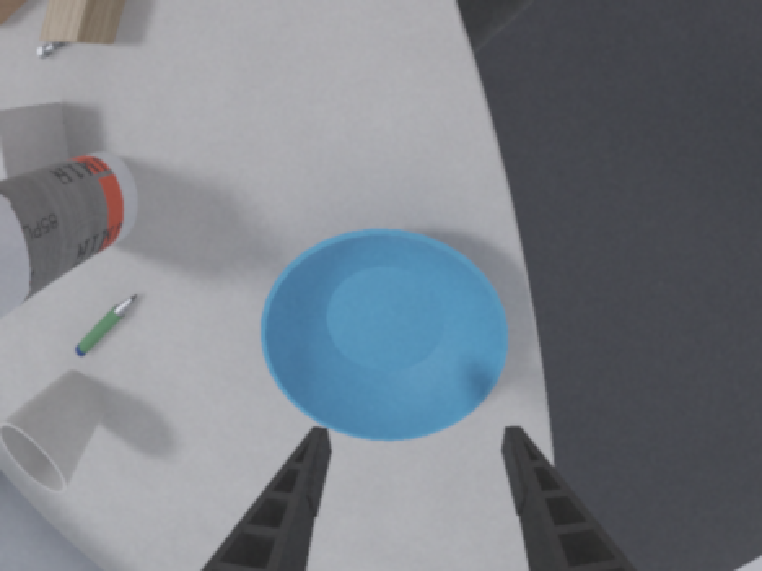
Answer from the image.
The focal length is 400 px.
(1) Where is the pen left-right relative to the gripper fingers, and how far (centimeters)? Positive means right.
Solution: -22.1
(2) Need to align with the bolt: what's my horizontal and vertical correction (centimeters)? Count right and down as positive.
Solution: [-23.1, -19.7]
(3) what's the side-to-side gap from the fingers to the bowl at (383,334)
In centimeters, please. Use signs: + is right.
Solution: -1.9
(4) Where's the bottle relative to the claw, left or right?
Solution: left
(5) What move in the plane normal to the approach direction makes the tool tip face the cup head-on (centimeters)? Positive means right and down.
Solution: [-26.5, 5.9]
